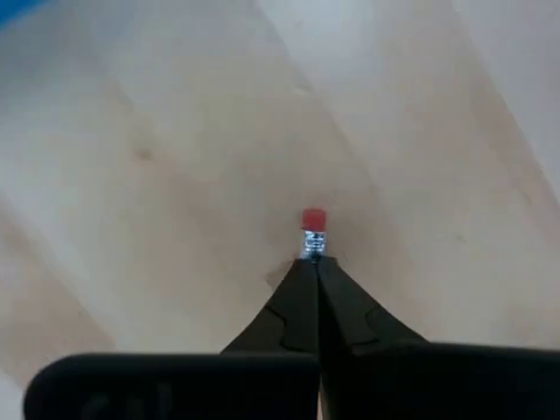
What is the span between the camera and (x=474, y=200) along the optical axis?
114 millimetres

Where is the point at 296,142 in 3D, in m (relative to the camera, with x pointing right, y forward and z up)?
(0.005, 0.110, 0.019)

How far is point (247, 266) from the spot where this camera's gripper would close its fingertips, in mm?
18

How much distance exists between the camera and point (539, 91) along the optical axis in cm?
10.9

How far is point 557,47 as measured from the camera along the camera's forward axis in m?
0.11

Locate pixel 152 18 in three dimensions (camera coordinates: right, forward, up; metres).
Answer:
(-0.036, 0.103, 0.053)

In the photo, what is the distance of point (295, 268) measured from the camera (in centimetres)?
9.6

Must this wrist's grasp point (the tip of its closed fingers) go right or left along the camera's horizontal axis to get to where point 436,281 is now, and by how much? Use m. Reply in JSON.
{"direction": "right", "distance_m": 0.043}

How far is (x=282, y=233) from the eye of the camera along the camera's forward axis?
115mm

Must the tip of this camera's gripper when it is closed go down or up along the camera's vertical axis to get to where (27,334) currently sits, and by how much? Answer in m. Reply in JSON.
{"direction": "down", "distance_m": 0.022}

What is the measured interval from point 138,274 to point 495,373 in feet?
0.34

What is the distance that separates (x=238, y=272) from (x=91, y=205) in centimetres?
4.9

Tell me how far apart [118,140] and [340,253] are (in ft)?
0.24

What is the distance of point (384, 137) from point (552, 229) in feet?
0.19

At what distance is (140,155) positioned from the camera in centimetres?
11.0

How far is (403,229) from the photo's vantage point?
4.55 inches

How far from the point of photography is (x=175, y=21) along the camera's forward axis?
0.338 feet

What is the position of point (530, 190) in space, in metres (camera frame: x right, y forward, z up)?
(0.074, 0.114, 0.006)

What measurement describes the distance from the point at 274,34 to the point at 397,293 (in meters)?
0.09

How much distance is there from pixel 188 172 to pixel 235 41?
3.9 centimetres

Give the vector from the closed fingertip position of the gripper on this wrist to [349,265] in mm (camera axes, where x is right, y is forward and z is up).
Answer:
(15, 8, 2)

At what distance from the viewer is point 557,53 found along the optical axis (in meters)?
0.11
